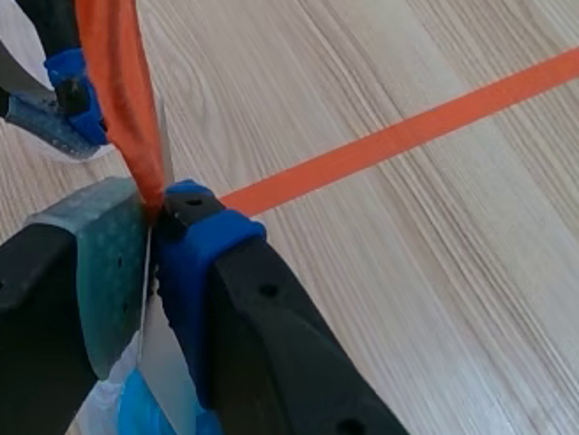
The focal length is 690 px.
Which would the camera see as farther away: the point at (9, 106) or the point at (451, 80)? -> the point at (451, 80)
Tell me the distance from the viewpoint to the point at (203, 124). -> 45.6 cm
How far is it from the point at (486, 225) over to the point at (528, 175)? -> 4.5 cm
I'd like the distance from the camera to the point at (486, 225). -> 43.6 cm
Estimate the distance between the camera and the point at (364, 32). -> 48.6 cm
